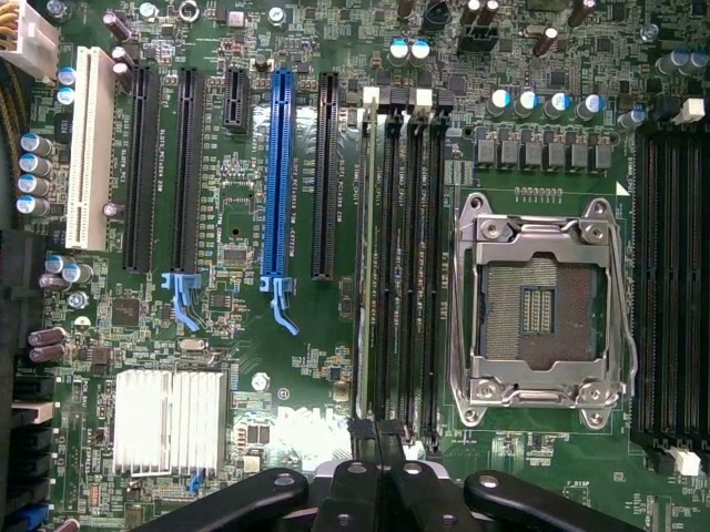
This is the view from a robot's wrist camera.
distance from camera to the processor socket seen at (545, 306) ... 19.3 centimetres
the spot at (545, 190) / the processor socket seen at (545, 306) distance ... 5.3 centimetres
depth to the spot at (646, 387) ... 19.2 centimetres
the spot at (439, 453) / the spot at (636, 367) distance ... 9.4 centimetres
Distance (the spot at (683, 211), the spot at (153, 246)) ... 23.9 centimetres
